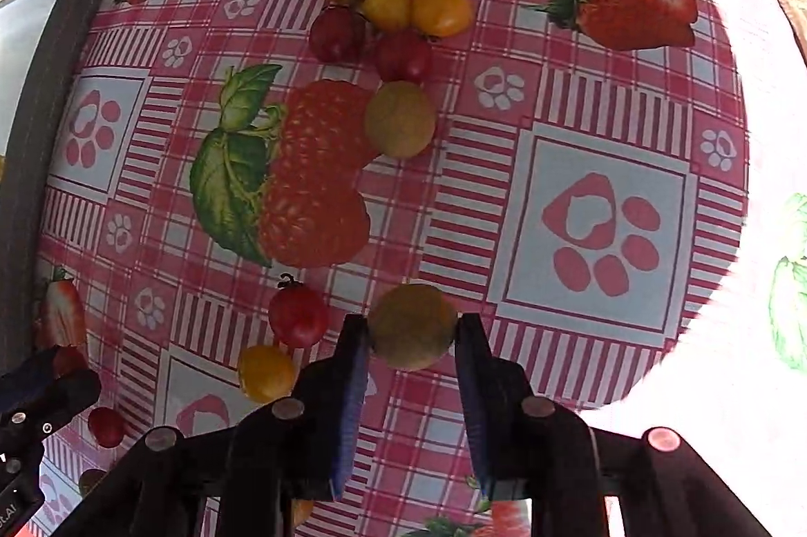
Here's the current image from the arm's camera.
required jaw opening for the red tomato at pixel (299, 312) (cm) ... 2
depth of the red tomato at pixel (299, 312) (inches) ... 5
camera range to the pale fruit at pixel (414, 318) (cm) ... 11
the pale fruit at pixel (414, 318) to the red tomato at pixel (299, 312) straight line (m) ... 0.05
